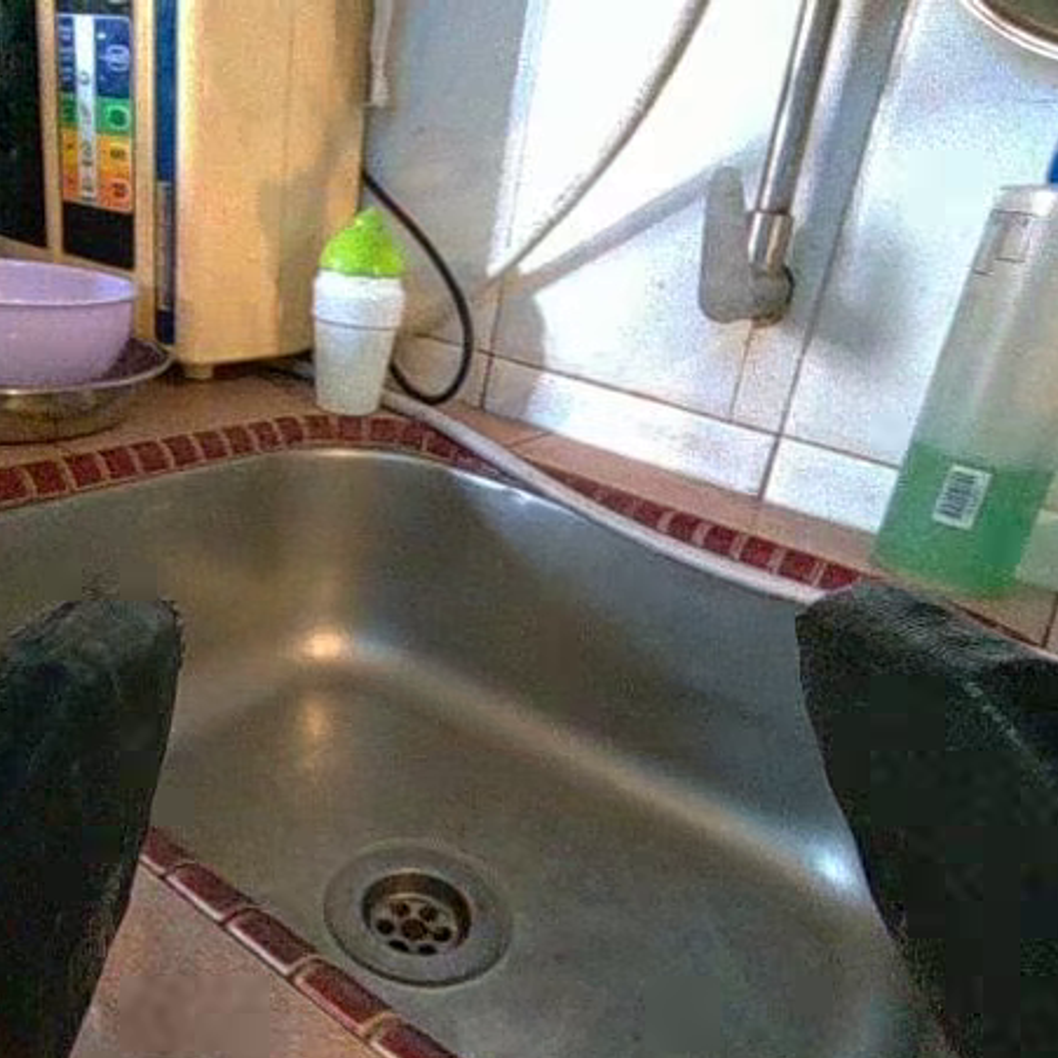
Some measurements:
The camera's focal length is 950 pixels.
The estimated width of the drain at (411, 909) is 0.081 metres.
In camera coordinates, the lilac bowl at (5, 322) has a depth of 0.432 metres.
